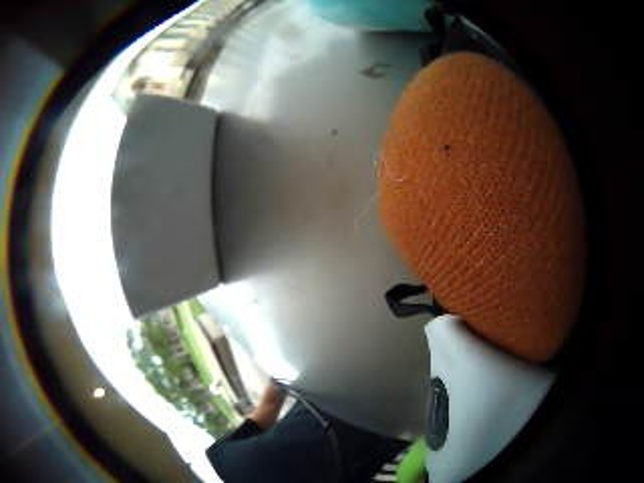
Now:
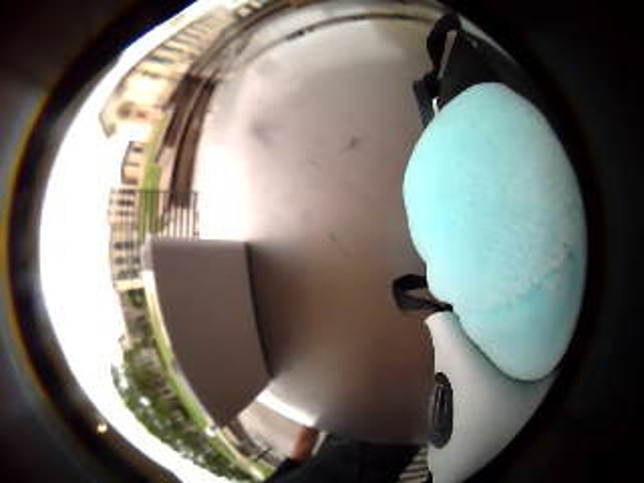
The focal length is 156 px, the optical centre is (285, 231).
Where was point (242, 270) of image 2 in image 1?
[210, 135]
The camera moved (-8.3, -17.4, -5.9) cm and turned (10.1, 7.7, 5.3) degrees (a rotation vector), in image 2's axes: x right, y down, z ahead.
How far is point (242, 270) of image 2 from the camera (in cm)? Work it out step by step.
Match in image 1: (210, 135)
Lens distortion: too large to triangulate
Depth ≈ 27.1 cm
